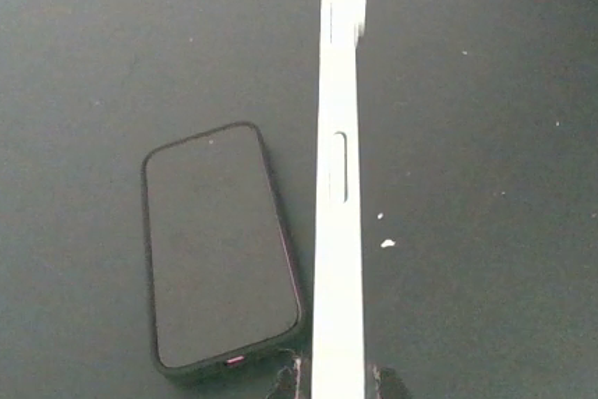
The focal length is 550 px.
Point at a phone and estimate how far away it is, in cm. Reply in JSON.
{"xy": [226, 295], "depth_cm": 26.3}
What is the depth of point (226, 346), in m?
0.25
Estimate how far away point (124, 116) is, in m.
0.38
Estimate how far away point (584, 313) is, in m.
0.24
